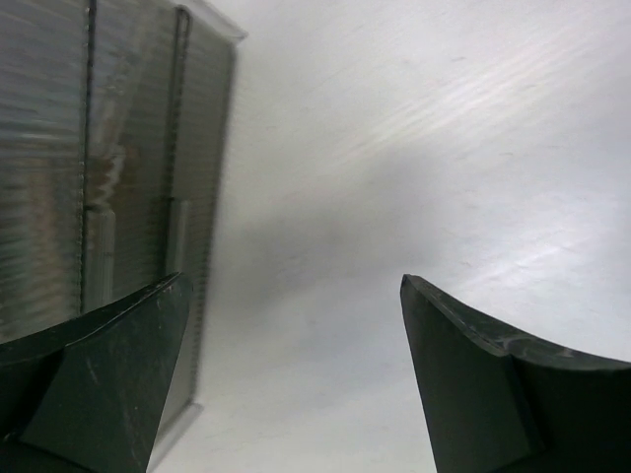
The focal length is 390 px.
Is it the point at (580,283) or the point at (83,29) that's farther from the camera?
point at (580,283)

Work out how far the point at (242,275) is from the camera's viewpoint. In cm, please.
25.0

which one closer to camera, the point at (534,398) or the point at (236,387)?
point at (534,398)

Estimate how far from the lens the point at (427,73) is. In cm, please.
21.2

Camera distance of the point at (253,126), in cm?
23.2

